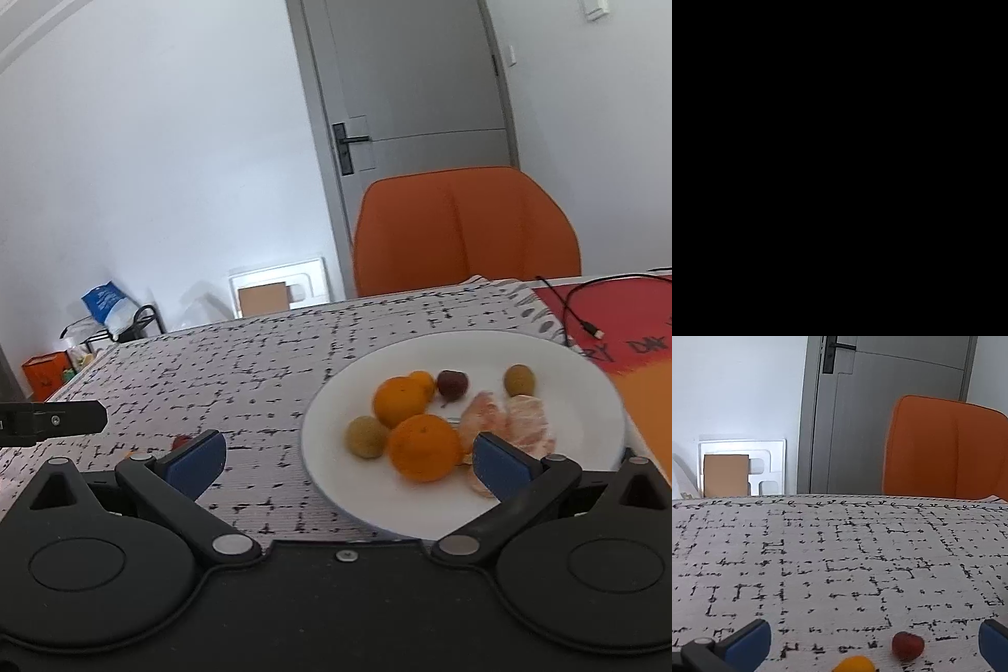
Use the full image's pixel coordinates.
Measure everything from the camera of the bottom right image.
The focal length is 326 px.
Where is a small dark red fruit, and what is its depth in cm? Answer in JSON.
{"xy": [907, 645], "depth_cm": 24.0}
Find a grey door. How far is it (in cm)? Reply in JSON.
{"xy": [893, 363], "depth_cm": 150.1}
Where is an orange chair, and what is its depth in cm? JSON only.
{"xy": [960, 450], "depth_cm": 82.9}
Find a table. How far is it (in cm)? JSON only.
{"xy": [810, 559], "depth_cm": 34.7}
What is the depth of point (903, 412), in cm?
71.3
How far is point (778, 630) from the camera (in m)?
0.25
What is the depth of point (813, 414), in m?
1.54
